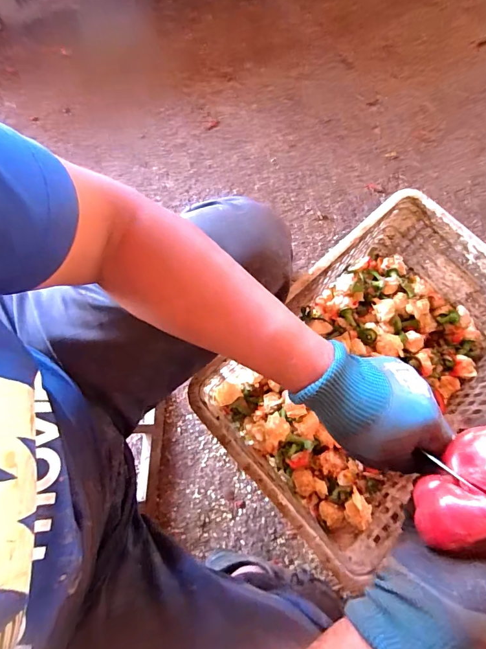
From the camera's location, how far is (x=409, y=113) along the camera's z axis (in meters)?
0.971

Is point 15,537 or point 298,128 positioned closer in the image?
point 15,537

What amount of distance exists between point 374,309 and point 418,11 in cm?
103.9

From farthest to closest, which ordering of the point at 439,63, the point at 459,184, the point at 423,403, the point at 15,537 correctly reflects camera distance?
the point at 439,63, the point at 459,184, the point at 423,403, the point at 15,537

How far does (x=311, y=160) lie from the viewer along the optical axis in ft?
3.097

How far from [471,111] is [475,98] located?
0.166 ft

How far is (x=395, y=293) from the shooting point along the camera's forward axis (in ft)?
2.420

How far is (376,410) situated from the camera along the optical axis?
0.310m

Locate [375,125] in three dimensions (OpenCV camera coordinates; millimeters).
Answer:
(366, -549, 962)

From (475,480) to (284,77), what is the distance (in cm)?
109.9

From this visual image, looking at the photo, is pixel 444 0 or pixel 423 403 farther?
pixel 444 0

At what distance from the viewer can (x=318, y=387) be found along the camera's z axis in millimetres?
312

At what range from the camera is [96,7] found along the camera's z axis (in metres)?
1.102

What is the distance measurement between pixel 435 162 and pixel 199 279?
0.921m

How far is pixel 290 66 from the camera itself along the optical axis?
3.320 feet

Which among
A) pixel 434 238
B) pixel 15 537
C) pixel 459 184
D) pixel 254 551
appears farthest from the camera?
pixel 459 184

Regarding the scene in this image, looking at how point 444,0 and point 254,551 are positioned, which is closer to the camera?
point 254,551

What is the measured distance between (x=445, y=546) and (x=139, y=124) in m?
1.076

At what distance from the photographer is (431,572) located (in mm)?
276

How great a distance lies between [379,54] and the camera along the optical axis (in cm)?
101.4

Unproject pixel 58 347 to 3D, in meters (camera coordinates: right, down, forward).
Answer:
(-0.176, 0.019, 0.393)

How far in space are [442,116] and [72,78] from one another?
41.83 inches

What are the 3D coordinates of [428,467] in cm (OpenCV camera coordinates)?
(15.4, 11.6, 31.6)
